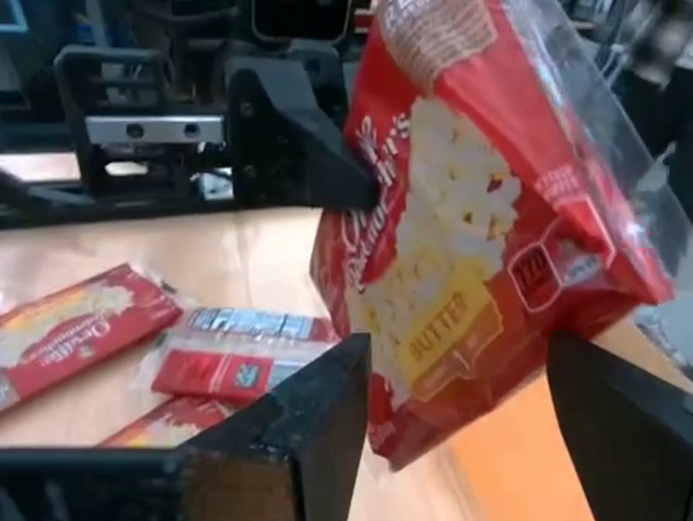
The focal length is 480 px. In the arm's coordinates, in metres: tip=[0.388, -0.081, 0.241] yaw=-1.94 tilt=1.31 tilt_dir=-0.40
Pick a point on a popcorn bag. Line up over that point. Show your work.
Popcorn bag: at (500, 253)
Where the gripper would land: (439, 428)
Gap right in the picture ≈ 0.007 m
Gap up in the picture ≈ 0.011 m
Picture right, in the arm's axes = (cos(yaw), sin(yaw)) = (cos(-1.94), sin(-1.94)) = (-0.361, -0.933)
Picture up, in the arm's axes = (-sin(yaw), cos(yaw)) = (0.933, -0.361)
Move = gap right * picture right + gap up * picture up = 0.007 * (-0.361, -0.933) + 0.011 * (0.933, -0.361) = (0.008, -0.011) m
Goal = tip + move = (0.388, -0.081) + (0.008, -0.011) = (0.396, -0.092) m
Length of the move = sqrt(0.008^2 + (-0.011)^2) = 0.014 m
Lined up before moving (within 0.02 m)? 0.014 < 0.02, so yes
